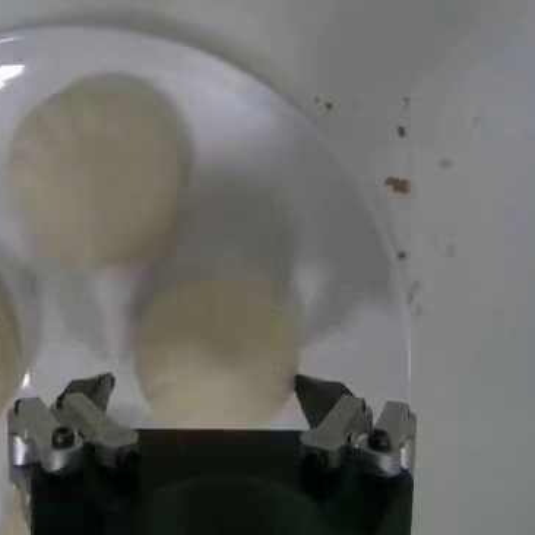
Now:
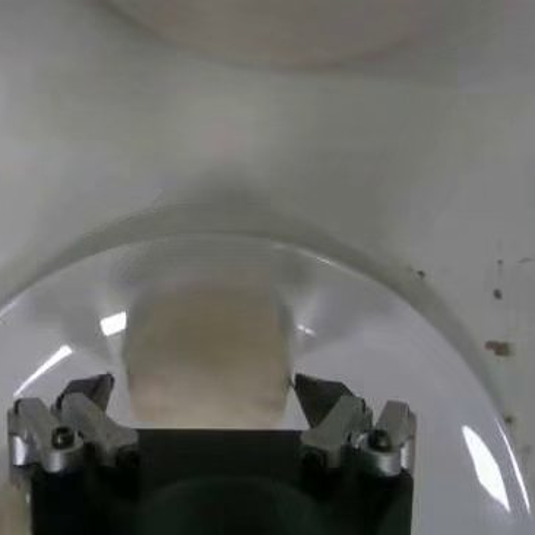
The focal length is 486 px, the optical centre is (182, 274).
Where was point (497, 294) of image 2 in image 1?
[401, 131]
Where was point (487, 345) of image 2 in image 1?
[387, 181]
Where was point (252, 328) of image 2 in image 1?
[149, 142]
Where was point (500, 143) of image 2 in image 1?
out of view
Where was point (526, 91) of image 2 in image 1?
out of view
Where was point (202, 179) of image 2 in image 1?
out of view
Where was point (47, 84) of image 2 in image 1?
out of view
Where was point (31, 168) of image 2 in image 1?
out of view
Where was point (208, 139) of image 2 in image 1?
out of view
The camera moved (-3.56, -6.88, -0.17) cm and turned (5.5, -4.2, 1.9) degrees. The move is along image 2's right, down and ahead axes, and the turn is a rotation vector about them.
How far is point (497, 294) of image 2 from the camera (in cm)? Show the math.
Match in image 1: (401, 131)
Lens distortion: small
Without the rotation = (401, 131) rotated by (-5.5, 4.2, -1.9) degrees = (435, 169)
Shift in y = 169 - 294 = -125 px
Pixels from centre = 169 - 274 = -105 px
Depth = (focal length * move down - pixels from centre * move ahead) / shift = (486 * (-6.88) - (-105) * (-0.17)) / (-125) = (-3343.68 - 17.85) / (-125) = -3361.53 / (-125) = 26.9 cm
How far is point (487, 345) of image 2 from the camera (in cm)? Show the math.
Match in image 1: (387, 181)
Lens distortion: small
Without the rotation = (387, 181) rotated by (-5.5, 4.2, -1.9) degrees = (424, 219)
Shift in y = 219 - 345 = -126 px
Pixels from centre = 219 - 274 = -55 px
Depth = (focal length * move down - pixels from centre * move ahead) / shift = (486 * (-6.88) - (-55) * (-0.17)) / (-126) = (-3343.68 - 9.35) / (-126) = -3353.03 / (-126) = 26.6 cm
